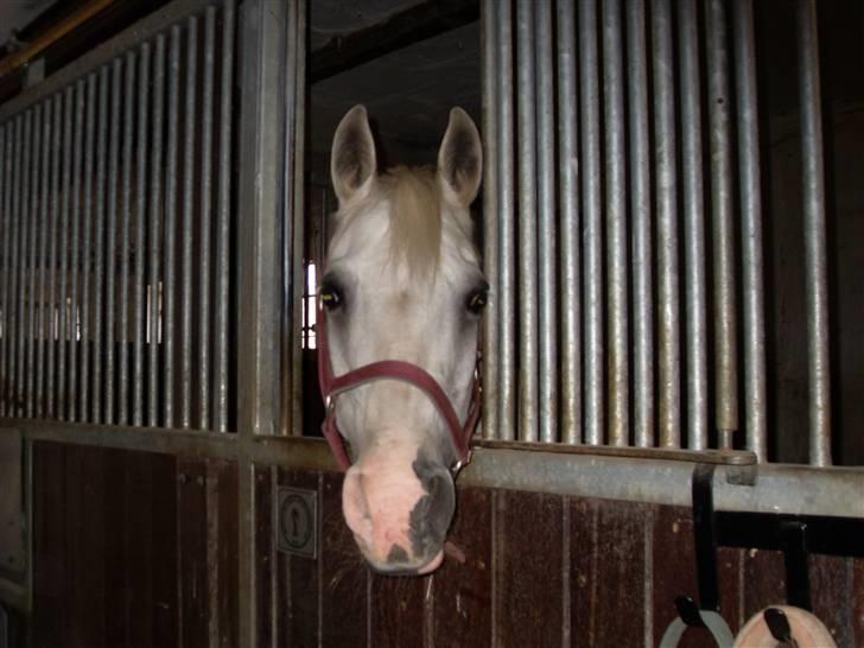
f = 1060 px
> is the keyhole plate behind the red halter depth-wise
yep
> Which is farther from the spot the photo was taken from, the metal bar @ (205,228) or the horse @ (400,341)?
The metal bar is farther.
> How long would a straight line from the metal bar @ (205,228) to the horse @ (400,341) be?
roughly 0.65 m
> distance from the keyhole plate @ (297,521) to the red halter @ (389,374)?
Approximately 0.44 m.
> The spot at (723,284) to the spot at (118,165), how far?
1.45 m
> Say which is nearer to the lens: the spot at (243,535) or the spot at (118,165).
The spot at (243,535) is closer to the camera.
